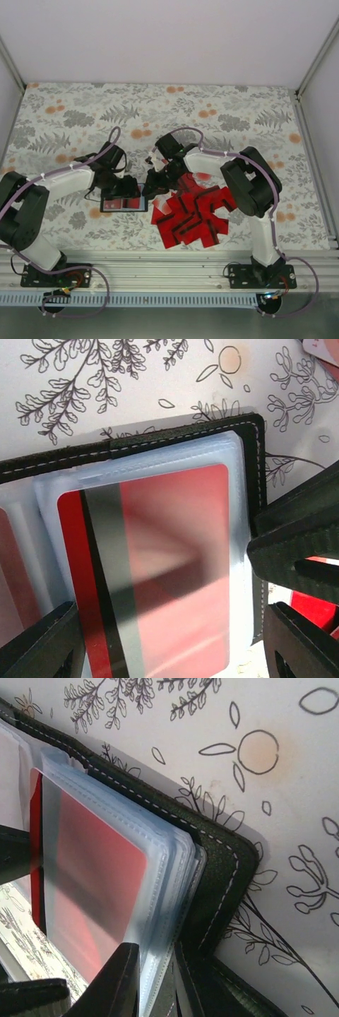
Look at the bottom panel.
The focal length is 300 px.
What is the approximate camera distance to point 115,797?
0.09 metres

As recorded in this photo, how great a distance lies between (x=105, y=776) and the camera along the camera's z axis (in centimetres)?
9.1

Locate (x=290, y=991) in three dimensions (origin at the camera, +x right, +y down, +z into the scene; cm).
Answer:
(3.1, 3.7, 7.9)

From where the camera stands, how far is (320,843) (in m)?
0.06

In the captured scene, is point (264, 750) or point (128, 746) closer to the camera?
point (264, 750)

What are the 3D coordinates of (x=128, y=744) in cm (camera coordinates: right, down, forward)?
(-1.2, -2.9, 8.7)

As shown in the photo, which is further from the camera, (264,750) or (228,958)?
(228,958)

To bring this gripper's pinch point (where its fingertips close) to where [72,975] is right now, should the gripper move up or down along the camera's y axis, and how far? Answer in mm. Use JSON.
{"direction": "down", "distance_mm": 44}

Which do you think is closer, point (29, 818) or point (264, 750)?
point (264, 750)

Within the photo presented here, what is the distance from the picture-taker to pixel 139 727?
0.269ft

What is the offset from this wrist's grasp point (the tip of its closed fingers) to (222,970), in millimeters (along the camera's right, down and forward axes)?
(19, 2, -5)

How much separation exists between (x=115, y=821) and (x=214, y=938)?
0.04 metres

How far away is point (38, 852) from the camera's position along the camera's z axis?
0.388 feet

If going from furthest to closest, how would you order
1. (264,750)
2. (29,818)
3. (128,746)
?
(29,818) → (128,746) → (264,750)

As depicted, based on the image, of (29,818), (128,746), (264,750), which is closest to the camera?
(264,750)

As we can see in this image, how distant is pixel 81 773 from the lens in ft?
0.31

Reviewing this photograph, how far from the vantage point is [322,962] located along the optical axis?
71 millimetres

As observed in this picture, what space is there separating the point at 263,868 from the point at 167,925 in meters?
0.03

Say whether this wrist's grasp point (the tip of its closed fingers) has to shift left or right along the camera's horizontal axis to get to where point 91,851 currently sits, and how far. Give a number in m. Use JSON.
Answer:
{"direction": "left", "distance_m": 0.022}

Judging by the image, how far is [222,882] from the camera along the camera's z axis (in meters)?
0.08

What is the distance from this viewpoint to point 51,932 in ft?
0.46

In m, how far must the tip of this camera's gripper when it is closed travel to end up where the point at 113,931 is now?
0.02

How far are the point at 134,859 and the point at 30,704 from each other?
0.254 ft

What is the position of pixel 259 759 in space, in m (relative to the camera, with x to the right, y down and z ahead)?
(0.019, -0.018, 0.064)

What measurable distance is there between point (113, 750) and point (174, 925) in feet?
0.18

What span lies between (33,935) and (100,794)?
0.16 metres

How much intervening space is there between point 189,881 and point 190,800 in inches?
0.84
